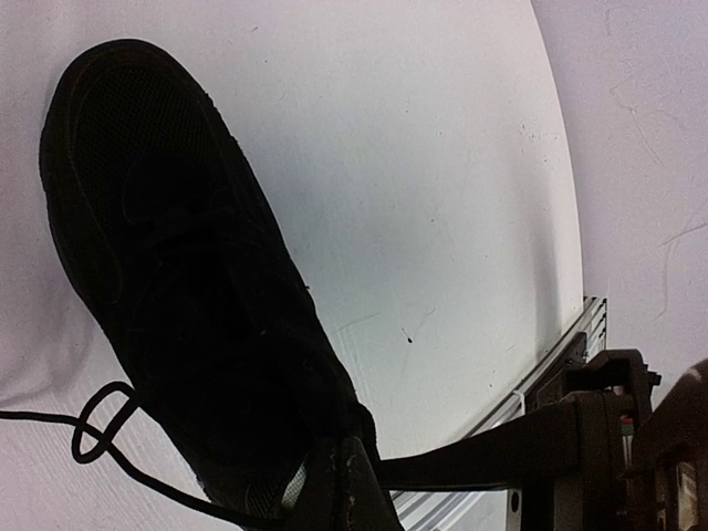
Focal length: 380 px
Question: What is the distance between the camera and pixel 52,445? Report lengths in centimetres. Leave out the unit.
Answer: 14.0

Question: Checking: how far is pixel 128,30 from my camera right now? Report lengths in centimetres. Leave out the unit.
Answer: 16.0

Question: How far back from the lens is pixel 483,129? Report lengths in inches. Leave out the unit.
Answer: 13.8

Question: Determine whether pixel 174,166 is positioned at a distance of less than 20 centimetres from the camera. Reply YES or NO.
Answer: YES

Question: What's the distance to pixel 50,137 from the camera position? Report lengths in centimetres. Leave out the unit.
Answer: 10.7

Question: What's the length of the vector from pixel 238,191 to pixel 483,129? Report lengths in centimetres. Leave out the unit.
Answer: 29.6

